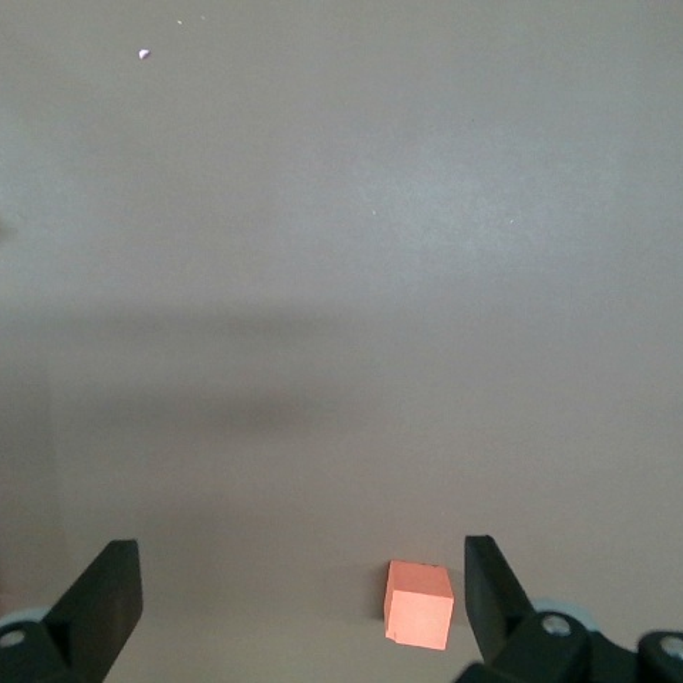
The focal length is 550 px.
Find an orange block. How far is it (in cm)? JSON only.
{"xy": [417, 598], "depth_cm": 55.2}
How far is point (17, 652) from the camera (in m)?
0.098
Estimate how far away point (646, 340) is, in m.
0.559
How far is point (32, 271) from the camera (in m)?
0.567
